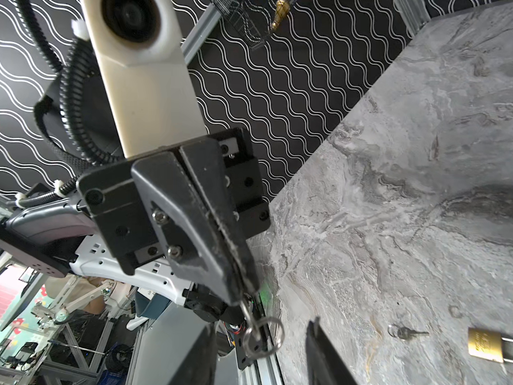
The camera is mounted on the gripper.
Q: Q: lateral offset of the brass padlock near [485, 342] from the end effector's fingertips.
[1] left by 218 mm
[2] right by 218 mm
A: 2
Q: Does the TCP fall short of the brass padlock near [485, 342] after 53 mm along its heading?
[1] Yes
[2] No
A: 1
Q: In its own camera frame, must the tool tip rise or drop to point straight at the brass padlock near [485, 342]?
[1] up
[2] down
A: 2
